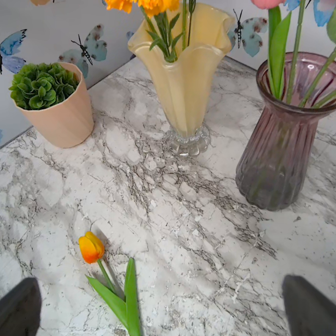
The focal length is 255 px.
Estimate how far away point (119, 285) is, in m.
0.380
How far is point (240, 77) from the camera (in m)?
0.623
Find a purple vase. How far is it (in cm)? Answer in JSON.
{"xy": [281, 143], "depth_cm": 31.5}
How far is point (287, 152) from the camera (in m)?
0.318
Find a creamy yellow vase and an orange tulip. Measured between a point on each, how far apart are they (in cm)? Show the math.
Creamy yellow vase: pixel (183, 80), depth ≈ 34.5 cm
Orange tulip: pixel (92, 246), depth ≈ 38.6 cm
Difference in the image plane ≈ 26.0 cm
Depth difference = 38.6 − 34.5 = 4.1 cm
Total distance = √(difference in the image plane² + depth difference²) = √(26.0² + 4.1²) = 26.3 cm
